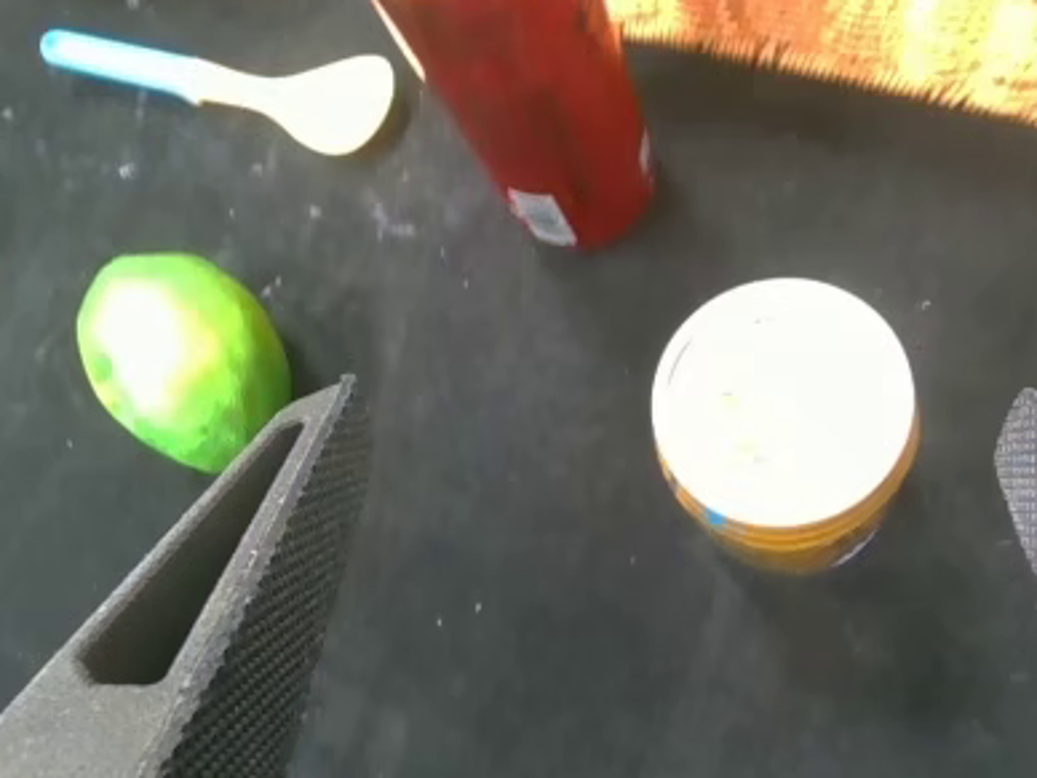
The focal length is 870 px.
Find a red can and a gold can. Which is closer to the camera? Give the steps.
Red can: at (511, 89), depth ≈ 23.0 cm
Gold can: at (787, 415), depth ≈ 19.9 cm
Comparison: 19.9 < 23.0
Closer to the camera: gold can
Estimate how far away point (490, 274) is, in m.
0.327
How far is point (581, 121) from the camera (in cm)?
25.0
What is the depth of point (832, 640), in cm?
27.0
